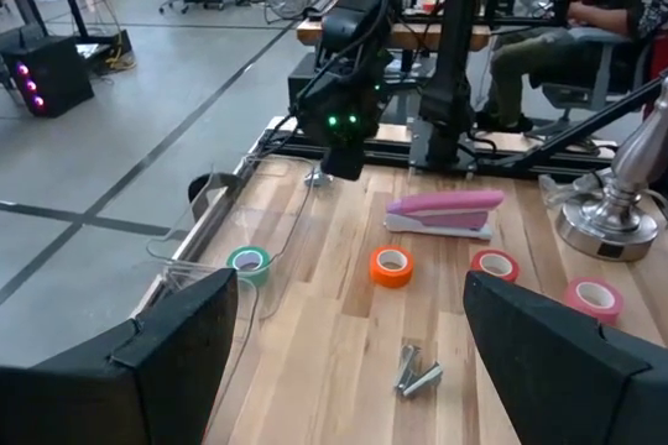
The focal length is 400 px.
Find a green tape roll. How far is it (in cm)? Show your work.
Location: (249, 258)
Opposite edges: (233, 253), (269, 273)
Size in pixels = √((269 − 233)² + (273 − 253)²) = 41 px
Physical size ≈ 6.3 cm
Distance from the camera = focal length × physical size / size in pixels = 400 × 6.3 / 41 = 61.5 cm
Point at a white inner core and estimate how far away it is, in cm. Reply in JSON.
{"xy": [595, 296], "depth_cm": 51.4}
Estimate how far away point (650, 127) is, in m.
0.513
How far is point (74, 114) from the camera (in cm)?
327.2
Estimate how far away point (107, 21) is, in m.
4.742
